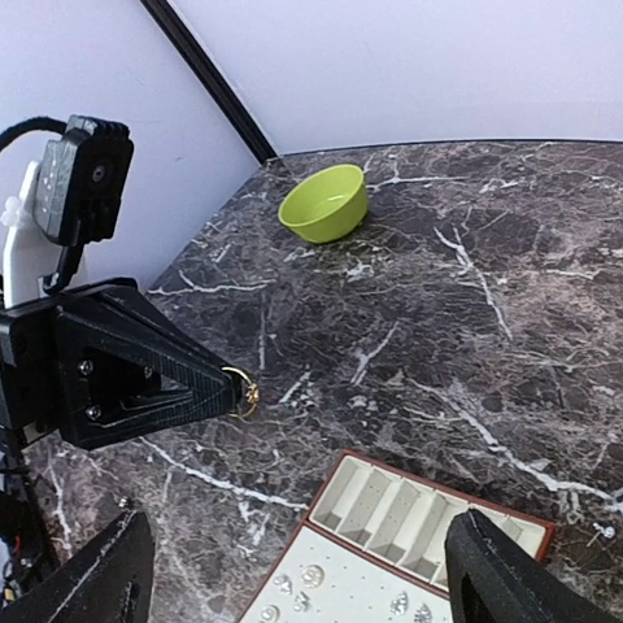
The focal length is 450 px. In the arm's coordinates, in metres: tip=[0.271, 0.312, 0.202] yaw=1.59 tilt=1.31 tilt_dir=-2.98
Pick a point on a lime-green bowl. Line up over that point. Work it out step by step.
Lime-green bowl: pixel (326, 219)
Going straight down, the gripper lands at: (460, 613)
Error right in the picture: about -0.045 m
Error up in the picture: about 0.383 m
Picture right, in the arm's axes = (cos(yaw), sin(yaw)) = (cos(1.59), sin(1.59)) = (-0.019, 1.000)
Picture up, in the arm's axes = (-sin(yaw), cos(yaw)) = (-1.000, -0.019)
Move = error right * picture right + error up * picture up = -0.045 * (-0.019, 1.000) + 0.383 * (-1.000, -0.019) = (-0.382, -0.052) m
New position = tip + move = (0.271, 0.312) + (-0.382, -0.052) = (-0.111, 0.260) m
Length of the move = sqrt((-0.382)^2 + (-0.052)^2) = 0.386 m
Already lined up (within 0.02 m)? 0.386 >= 0.02, so no
